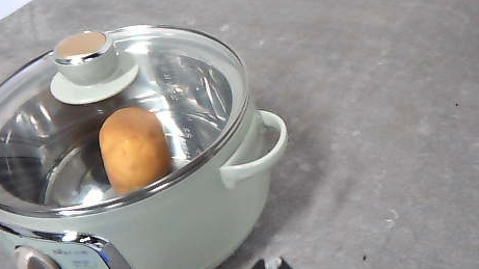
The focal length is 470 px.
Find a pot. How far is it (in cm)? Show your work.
Position in the image: (169, 233)
Endpoints: (5, 239), (247, 85)
Size in pixels = sqrt((247 - 5)^2 + (239 - 85)^2) = 287 px
Physical size ≈ 22.0 cm
Depth = focal length * physical size / size in pixels = 470 * 22.0 / 287 = 36.0 cm
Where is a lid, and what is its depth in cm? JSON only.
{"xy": [108, 118], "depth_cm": 42.6}
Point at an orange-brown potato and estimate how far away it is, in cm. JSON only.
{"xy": [134, 148], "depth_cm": 40.7}
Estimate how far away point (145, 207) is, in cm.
32.7
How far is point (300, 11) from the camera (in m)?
0.739
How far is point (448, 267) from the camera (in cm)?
40.3
